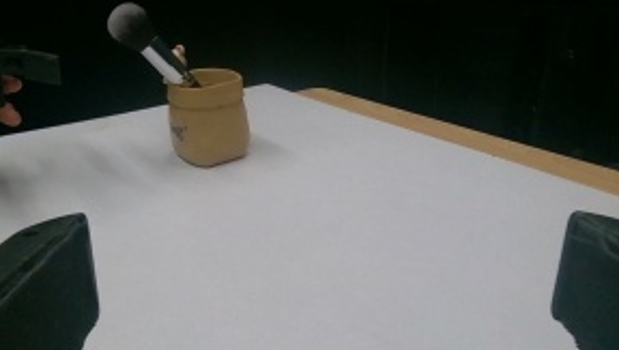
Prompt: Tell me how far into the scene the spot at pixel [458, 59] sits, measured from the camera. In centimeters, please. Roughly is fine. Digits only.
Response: 160

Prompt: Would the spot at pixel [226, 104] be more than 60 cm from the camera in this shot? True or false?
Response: False

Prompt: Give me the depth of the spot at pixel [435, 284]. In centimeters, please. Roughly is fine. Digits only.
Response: 28

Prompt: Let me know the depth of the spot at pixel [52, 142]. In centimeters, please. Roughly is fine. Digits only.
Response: 51

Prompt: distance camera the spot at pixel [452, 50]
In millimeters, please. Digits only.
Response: 1585

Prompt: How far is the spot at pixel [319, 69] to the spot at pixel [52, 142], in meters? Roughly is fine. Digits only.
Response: 1.02

